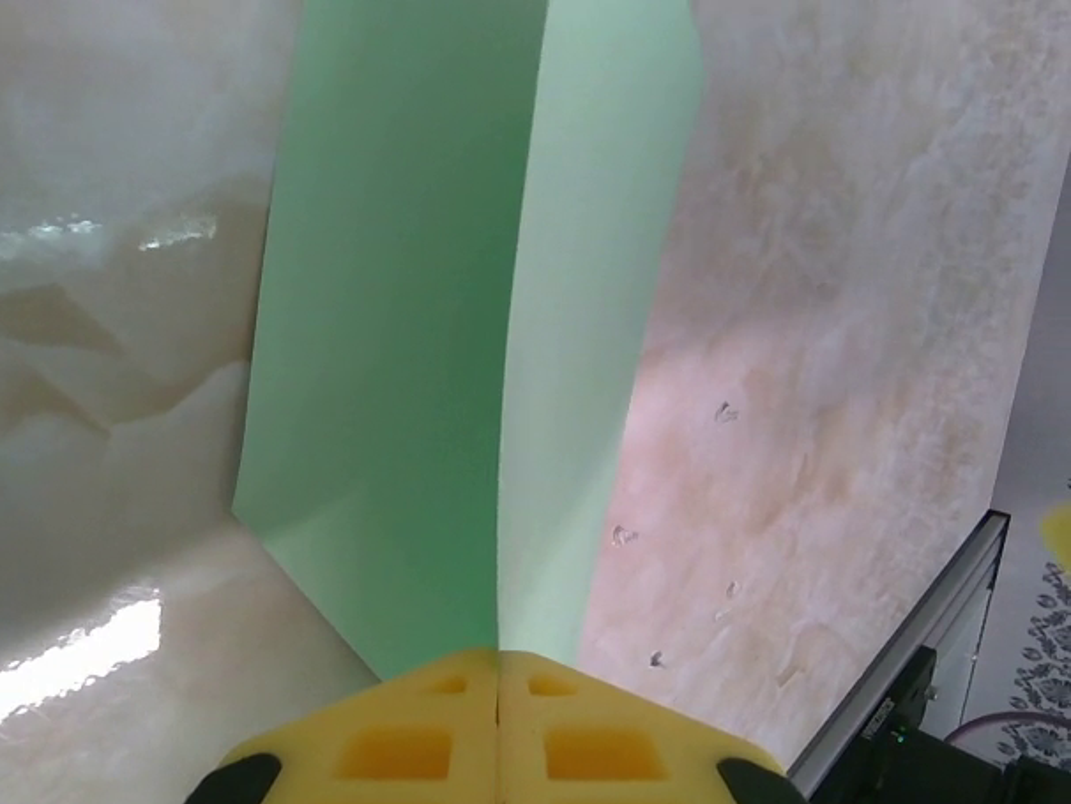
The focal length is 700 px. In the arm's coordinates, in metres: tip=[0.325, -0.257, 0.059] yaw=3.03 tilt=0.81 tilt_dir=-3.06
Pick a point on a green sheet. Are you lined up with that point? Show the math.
Green sheet: pixel (479, 158)
Going straight down, the gripper lands at: (321, 569)
Error right in the picture ≈ 0.007 m
Error up in the picture ≈ 0.067 m
Picture right, in the arm's axes = (cos(yaw), sin(yaw)) = (cos(3.03), sin(3.03)) = (-0.994, 0.111)
Picture up, in the arm's axes = (-sin(yaw), cos(yaw)) = (-0.111, -0.994)
Move = error right × picture right + error up × picture up = 0.007 × (-0.994, 0.111) + 0.067 × (-0.111, -0.994) = (-0.014, -0.066) m
Goal = tip + move = (0.325, -0.257) + (-0.014, -0.066) = (0.311, -0.323) m
Length of the move = √((-0.014)² + (-0.066)²) = 0.067 m
Lined up (within 0.02 m)? 0.067 ≥ 0.02, so no
